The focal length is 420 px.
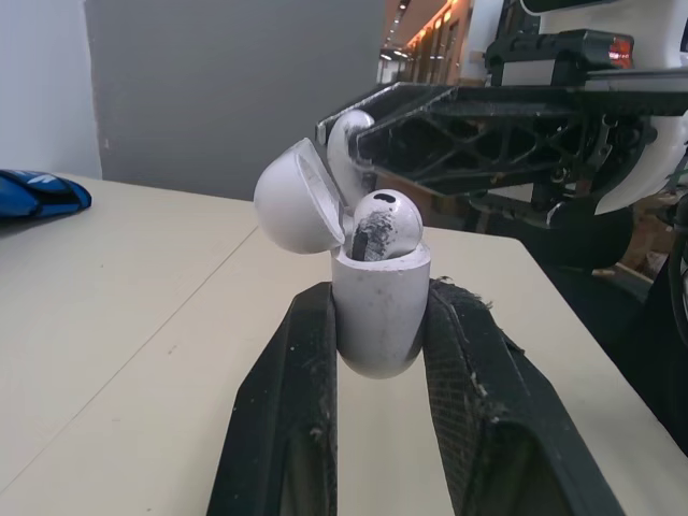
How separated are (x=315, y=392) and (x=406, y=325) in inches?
1.05

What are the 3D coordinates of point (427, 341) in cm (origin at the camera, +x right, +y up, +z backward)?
(1.7, -1.7, -8.4)

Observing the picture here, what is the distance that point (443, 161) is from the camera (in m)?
0.101

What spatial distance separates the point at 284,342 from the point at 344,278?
1.7 cm

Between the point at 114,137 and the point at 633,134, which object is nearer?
the point at 633,134

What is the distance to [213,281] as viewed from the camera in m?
0.403

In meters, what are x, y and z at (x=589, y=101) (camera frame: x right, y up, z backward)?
(0.072, 0.046, -0.121)

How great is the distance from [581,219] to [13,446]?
287 millimetres

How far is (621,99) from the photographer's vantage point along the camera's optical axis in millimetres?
117

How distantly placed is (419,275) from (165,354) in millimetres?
268

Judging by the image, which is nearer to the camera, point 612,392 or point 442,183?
point 442,183

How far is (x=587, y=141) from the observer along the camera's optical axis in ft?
0.415

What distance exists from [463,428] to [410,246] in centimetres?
3.4

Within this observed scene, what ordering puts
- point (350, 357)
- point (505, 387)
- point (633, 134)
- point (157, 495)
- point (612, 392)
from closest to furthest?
point (505, 387)
point (350, 357)
point (633, 134)
point (157, 495)
point (612, 392)

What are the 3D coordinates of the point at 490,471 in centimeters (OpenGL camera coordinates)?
(2.1, -3.1, -6.0)

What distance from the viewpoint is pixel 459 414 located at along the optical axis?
6.6cm

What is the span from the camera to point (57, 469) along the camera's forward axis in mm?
207

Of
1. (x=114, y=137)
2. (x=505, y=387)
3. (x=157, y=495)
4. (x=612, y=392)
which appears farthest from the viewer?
(x=114, y=137)

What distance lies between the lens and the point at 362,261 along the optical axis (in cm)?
8.0

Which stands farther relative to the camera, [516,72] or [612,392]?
[612,392]

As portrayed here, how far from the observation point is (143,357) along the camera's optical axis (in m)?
0.292

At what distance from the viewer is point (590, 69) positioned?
12.3cm

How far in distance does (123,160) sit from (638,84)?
2.727 ft
